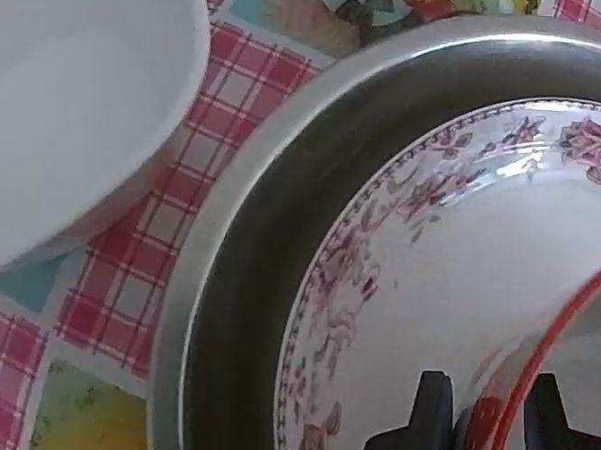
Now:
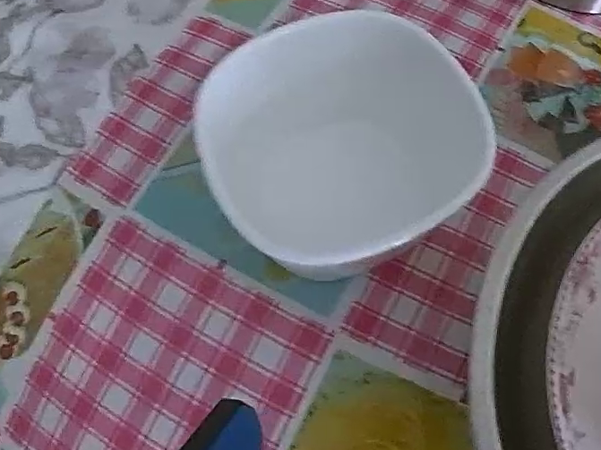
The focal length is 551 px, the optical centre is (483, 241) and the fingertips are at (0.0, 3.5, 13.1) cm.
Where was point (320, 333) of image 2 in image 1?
[32, 337]
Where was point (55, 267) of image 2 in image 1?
out of view
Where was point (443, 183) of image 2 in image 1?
[143, 118]
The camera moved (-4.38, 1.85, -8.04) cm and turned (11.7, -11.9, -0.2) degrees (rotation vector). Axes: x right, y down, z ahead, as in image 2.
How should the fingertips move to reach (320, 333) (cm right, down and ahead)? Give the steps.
In image 1: (32, 337)
Lens distortion: too large to triangulate
Depth ~ 22.7 cm
Right of the camera ~ -7.0 cm
Down from the camera ~ 3.9 cm
Offset = (right, down, depth) - fingertips = (-7.0, 3.9, 22.7) - (0.0, 3.5, 13.1) = (-7.0, 0.4, 9.6) cm
If I closed now, would that point be between the fingertips? no
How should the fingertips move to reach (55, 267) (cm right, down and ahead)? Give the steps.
In image 1: out of view, so can't triangulate
Depth ~ 20.5 cm
Right of the camera ~ -20.5 cm
Down from the camera ~ 1.2 cm
Offset = (right, down, depth) - fingertips = (-20.5, 1.2, 20.5) - (0.0, 3.5, 13.1) = (-20.5, -2.3, 7.4) cm
If I closed now, would that point be between the fingertips? no
